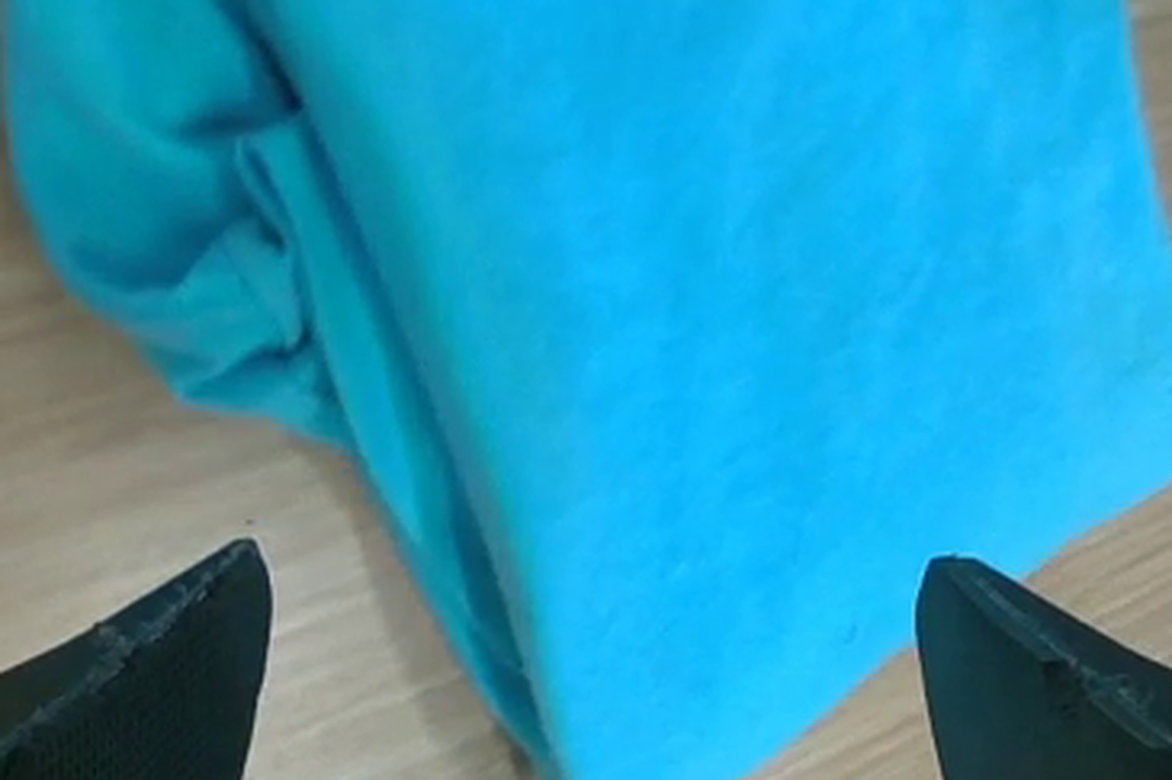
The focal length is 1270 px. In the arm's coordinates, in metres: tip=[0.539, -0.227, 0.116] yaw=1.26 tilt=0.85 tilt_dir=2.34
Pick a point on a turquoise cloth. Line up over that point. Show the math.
Turquoise cloth: at (576, 78)
Spot straight below the gripper: (396, 473)
Error right in the picture ≈ 0.029 m
Error up in the picture ≈ 0.066 m
Picture right, in the arm's axes = (cos(yaw), sin(yaw)) = (cos(1.26), sin(1.26)) = (0.306, 0.952)
Picture up, in the arm's axes = (-sin(yaw), cos(yaw)) = (-0.952, 0.306)
Move = error right × picture right + error up × picture up = 0.029 × (0.306, 0.952) + 0.066 × (-0.952, 0.306) = (-0.054, 0.048) m
Goal = tip + move = (0.539, -0.227) + (-0.054, 0.048) = (0.485, -0.179) m
Distance to move = √((-0.054)² + 0.048²) = 0.072 m
Lined up before the move (within 0.02 m)? 0.072 ≥ 0.02, so no
